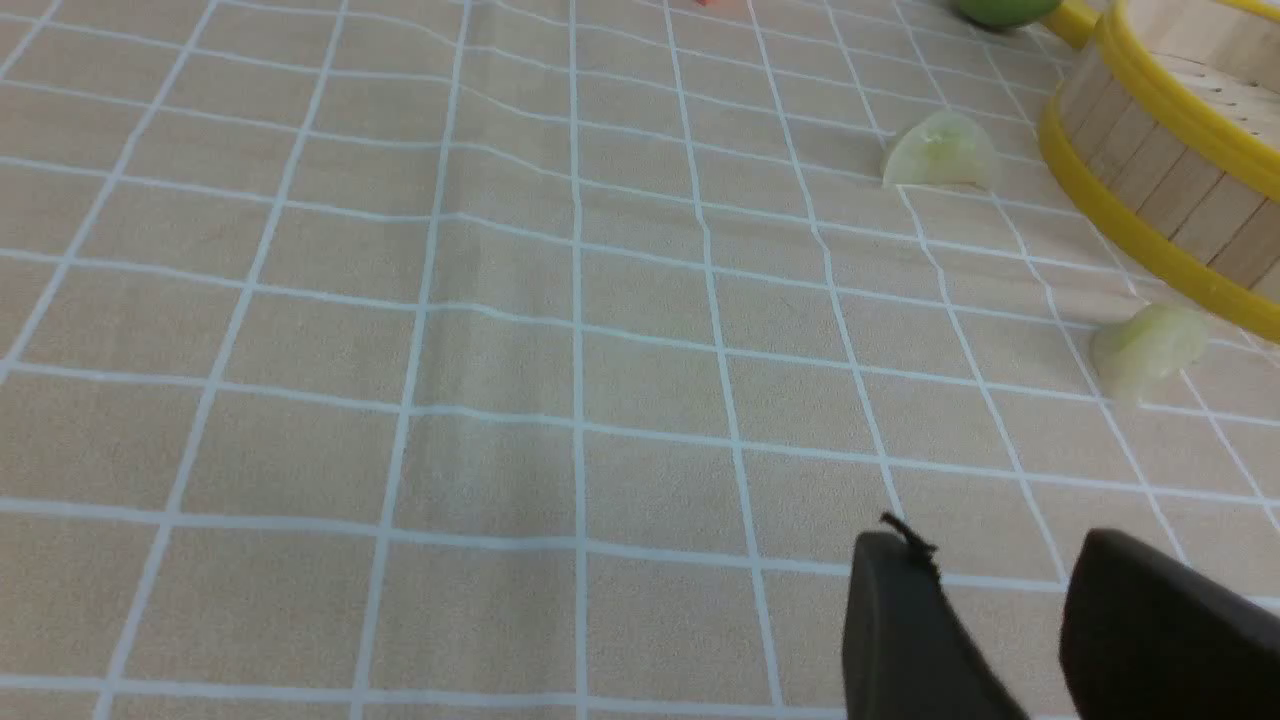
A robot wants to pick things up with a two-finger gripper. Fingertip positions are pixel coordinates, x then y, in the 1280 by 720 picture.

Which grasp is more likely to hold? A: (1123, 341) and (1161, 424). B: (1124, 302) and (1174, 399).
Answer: B

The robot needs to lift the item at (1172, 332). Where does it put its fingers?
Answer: [[1126, 310], [1166, 388]]

